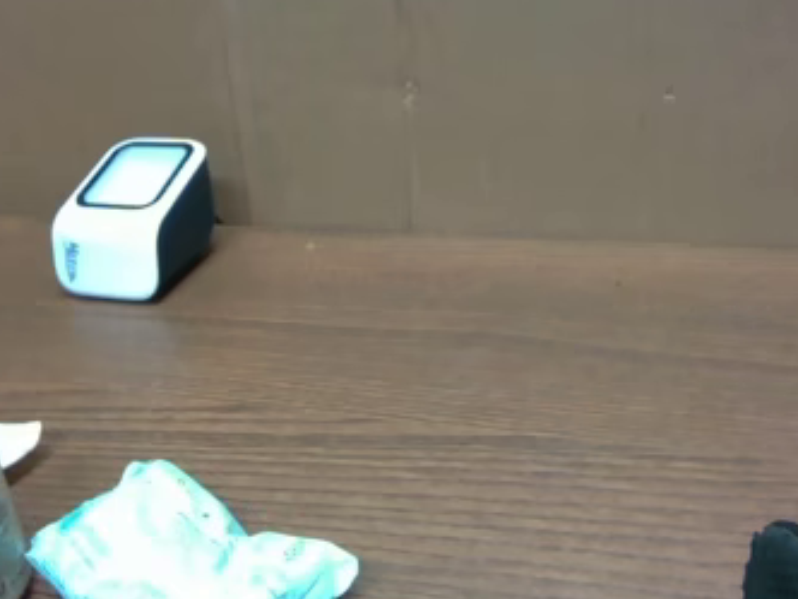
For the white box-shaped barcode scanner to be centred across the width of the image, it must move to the right.
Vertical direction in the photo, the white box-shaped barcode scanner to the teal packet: down.
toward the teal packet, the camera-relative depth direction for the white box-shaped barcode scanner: closer
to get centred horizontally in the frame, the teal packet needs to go right.
